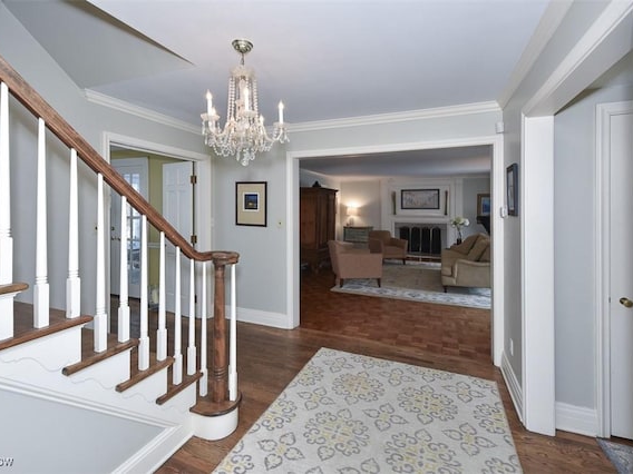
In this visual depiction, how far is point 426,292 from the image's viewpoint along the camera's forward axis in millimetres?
5669

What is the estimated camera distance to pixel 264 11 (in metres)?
1.64

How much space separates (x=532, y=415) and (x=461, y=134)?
2323 mm

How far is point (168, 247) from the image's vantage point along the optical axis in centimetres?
434

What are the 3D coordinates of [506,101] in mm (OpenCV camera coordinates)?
(1564, -1117, 2739)

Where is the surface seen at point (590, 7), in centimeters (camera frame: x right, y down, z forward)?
(106, -89, 130)

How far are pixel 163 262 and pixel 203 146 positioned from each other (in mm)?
2559

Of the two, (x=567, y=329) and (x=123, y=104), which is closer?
(x=567, y=329)

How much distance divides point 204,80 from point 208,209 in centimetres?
184

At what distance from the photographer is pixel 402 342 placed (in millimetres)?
3498

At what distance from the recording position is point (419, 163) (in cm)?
662

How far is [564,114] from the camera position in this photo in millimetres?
2096

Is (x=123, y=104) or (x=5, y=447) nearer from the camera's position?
(x=5, y=447)

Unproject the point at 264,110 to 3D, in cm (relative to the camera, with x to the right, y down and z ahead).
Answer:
(-53, -128, 328)

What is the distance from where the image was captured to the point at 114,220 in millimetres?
5051

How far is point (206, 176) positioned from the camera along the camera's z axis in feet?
13.2

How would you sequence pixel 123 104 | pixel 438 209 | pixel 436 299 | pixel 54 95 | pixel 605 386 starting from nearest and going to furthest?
1. pixel 605 386
2. pixel 54 95
3. pixel 123 104
4. pixel 436 299
5. pixel 438 209

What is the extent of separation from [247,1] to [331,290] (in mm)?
4705

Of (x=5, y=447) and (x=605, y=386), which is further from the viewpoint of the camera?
(x=605, y=386)

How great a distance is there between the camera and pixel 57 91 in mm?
2465

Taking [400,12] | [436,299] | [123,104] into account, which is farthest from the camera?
[436,299]

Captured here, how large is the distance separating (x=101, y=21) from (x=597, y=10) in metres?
2.68

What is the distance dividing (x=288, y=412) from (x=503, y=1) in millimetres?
2655
